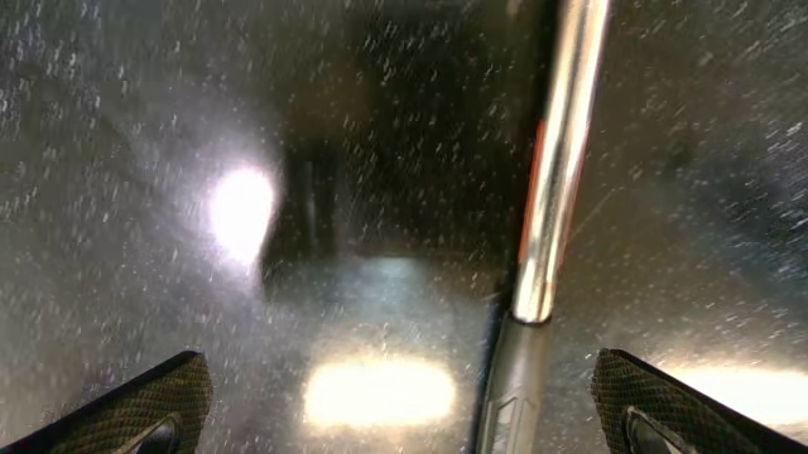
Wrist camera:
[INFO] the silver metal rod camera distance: 87 millimeters.
